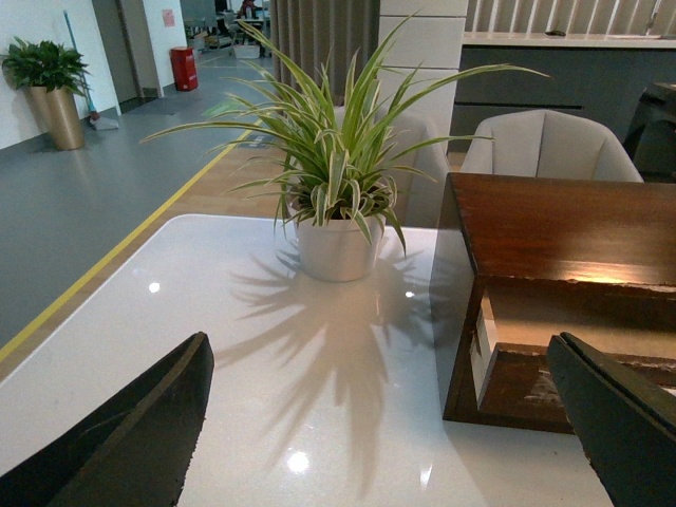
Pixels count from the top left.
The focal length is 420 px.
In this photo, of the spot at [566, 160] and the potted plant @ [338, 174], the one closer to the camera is the potted plant @ [338, 174].
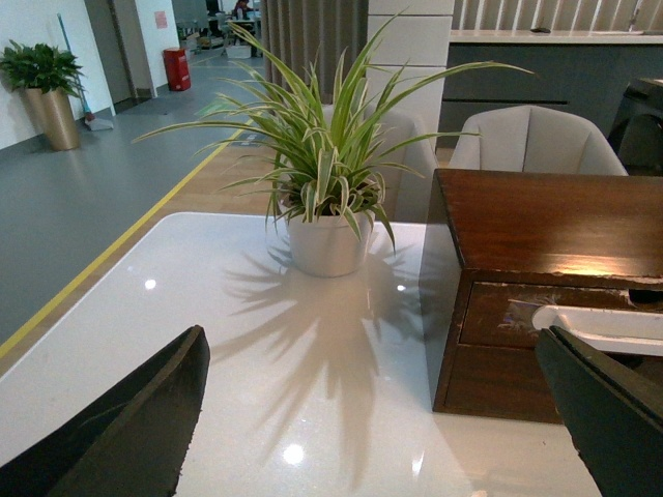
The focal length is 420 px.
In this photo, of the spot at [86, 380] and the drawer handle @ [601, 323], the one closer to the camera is the drawer handle @ [601, 323].
